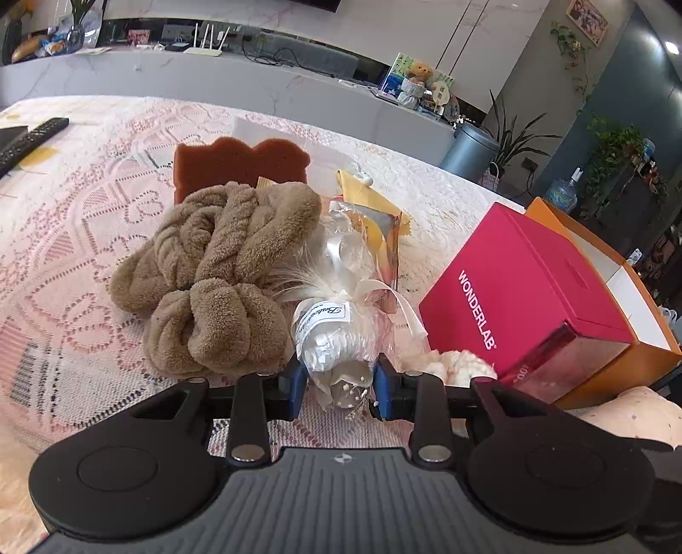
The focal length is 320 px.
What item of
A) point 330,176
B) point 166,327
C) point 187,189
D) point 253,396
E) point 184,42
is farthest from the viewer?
point 184,42

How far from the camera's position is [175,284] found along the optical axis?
0.473 feet

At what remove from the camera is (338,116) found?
1.474 m

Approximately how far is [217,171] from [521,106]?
226.8 cm

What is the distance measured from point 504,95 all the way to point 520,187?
31.10 inches

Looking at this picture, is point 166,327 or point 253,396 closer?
point 253,396

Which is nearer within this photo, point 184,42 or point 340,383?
point 340,383

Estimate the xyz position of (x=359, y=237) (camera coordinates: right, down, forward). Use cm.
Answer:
(0.9, -2.6, 15.3)

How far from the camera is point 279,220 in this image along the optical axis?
0.146 meters

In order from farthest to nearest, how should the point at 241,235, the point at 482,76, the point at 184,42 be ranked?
the point at 482,76, the point at 184,42, the point at 241,235

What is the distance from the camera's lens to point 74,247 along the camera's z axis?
0.172 meters

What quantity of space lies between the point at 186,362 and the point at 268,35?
1.871 meters

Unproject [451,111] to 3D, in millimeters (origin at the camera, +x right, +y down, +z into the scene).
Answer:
(672, -1087, 1595)

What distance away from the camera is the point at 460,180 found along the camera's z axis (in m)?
0.562

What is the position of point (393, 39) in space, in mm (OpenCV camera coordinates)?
(296, -1407, 1329)

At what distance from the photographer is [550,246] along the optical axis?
7.24 inches

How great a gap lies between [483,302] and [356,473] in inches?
6.62

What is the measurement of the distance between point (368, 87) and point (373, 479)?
6.241 feet

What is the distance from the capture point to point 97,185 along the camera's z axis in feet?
0.724

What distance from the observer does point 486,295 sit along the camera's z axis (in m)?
0.193

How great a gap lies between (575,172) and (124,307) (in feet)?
9.215

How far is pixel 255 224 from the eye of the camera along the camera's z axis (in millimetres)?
148

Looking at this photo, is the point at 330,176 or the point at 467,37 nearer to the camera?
the point at 330,176
